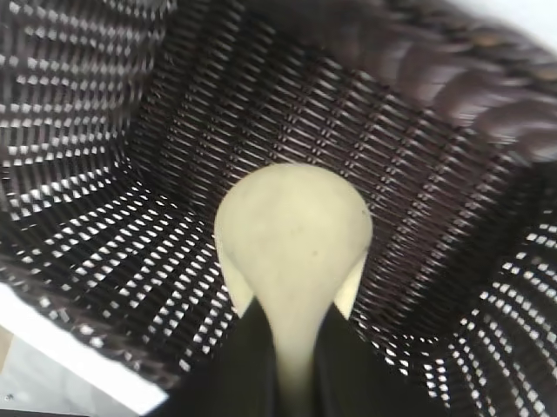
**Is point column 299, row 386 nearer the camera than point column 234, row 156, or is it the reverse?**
point column 299, row 386

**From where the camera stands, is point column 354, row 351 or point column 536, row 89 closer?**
point column 354, row 351

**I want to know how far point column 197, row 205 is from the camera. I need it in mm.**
255

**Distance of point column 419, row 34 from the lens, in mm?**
214

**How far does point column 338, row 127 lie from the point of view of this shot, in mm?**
235

